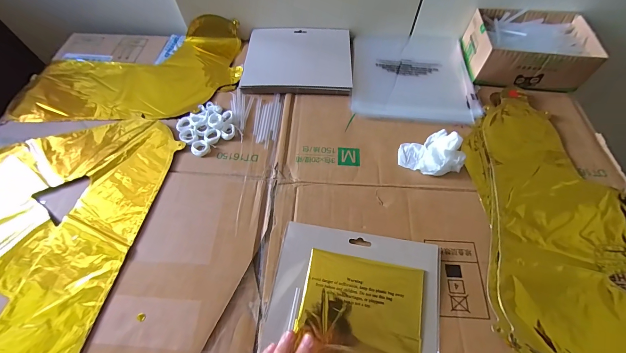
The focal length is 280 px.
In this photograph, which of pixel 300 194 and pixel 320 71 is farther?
pixel 320 71

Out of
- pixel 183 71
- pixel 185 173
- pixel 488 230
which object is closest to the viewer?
pixel 488 230

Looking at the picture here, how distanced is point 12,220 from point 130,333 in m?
0.243

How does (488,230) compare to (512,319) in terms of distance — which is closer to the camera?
(512,319)

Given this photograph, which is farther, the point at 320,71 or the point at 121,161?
the point at 320,71

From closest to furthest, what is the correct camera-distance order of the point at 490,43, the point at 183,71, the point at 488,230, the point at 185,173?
1. the point at 488,230
2. the point at 185,173
3. the point at 490,43
4. the point at 183,71

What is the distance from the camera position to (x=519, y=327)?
1.057 feet

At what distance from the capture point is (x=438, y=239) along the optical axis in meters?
0.373

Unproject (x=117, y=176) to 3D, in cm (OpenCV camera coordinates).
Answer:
(-28.6, 0.0, 41.2)

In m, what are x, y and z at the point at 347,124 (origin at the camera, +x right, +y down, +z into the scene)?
(0.058, -0.087, 0.471)

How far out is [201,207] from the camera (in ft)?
1.287

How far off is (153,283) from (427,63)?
576 millimetres

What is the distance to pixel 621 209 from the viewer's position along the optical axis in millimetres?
391

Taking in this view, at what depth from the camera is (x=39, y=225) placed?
1.247ft

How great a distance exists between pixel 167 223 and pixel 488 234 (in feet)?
1.408

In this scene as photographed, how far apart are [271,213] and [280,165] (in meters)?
0.077

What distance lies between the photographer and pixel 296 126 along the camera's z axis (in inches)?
18.54

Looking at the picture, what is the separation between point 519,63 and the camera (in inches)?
18.60

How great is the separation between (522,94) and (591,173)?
6.37 inches

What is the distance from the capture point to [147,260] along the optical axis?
0.359m

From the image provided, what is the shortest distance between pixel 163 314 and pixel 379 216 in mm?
293

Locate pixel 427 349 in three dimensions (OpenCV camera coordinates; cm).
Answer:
(12.8, 19.3, 31.6)

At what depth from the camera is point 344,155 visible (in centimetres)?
43.7
